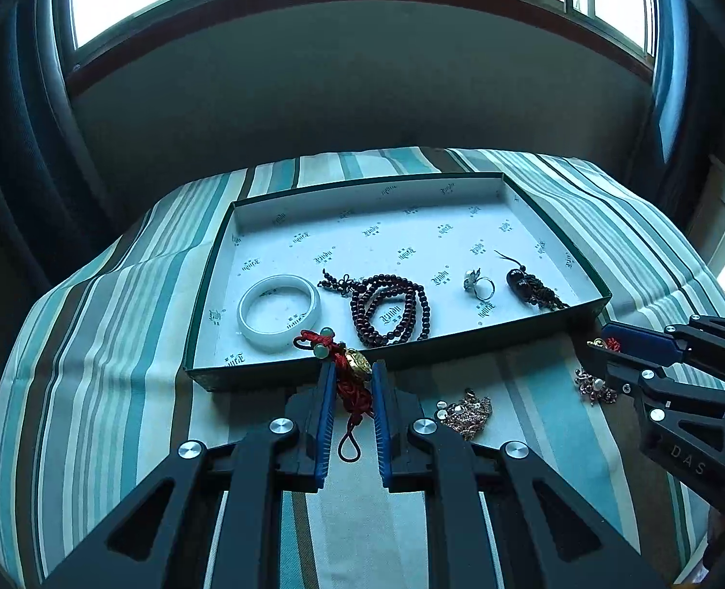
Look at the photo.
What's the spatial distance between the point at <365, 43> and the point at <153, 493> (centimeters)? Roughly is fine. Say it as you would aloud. Seventy-six centimetres.
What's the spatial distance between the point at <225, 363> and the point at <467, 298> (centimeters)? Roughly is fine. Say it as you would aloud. Twenty centimetres.
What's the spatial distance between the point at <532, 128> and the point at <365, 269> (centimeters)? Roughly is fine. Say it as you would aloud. Eighty-three centimetres.
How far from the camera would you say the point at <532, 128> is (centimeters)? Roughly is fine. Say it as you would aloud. Sixty-nine centimetres.
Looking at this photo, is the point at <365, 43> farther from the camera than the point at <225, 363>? Yes.
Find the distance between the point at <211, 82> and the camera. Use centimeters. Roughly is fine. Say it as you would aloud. Forty-nine centimetres.
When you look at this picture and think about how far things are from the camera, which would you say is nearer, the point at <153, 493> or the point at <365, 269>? The point at <153, 493>.
